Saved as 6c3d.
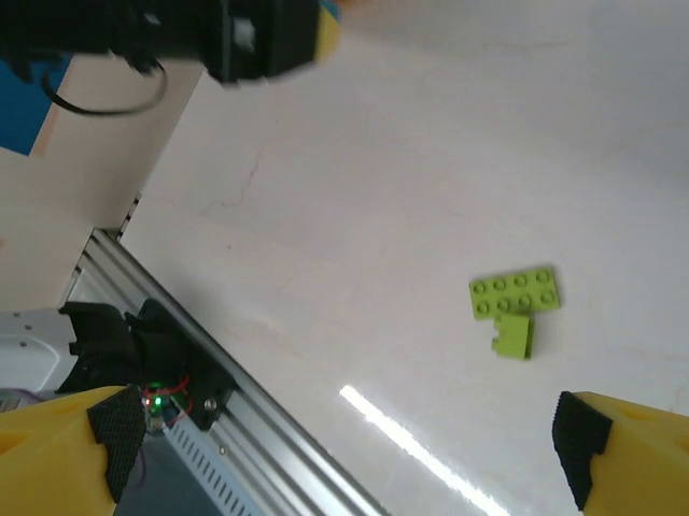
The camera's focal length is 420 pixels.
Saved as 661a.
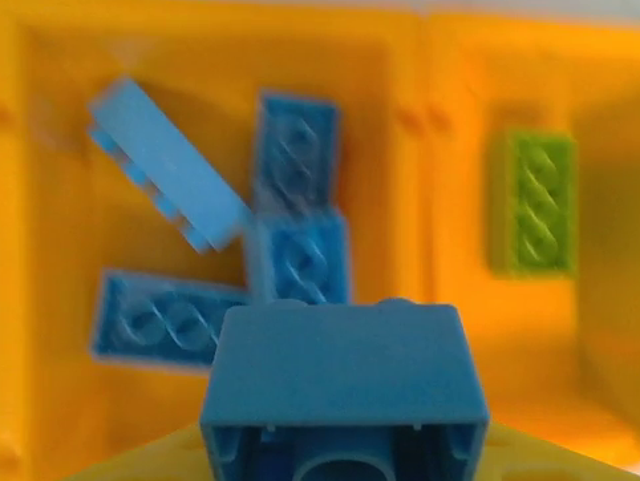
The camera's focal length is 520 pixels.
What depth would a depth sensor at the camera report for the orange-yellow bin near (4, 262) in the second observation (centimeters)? 13.4
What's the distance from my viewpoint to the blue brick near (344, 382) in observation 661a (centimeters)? 6.3
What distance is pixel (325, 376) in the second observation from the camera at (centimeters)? 6.4
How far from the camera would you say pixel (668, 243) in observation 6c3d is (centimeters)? 29.1
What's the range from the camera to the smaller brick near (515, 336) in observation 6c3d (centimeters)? 30.3
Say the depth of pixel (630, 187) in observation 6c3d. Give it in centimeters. 31.0
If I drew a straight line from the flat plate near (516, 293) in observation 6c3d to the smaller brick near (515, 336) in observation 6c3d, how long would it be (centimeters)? 3.9
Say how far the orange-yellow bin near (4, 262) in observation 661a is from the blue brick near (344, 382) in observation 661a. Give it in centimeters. 11.0
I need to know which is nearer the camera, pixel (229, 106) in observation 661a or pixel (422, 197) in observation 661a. pixel (422, 197) in observation 661a
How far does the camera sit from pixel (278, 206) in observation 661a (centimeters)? 20.0
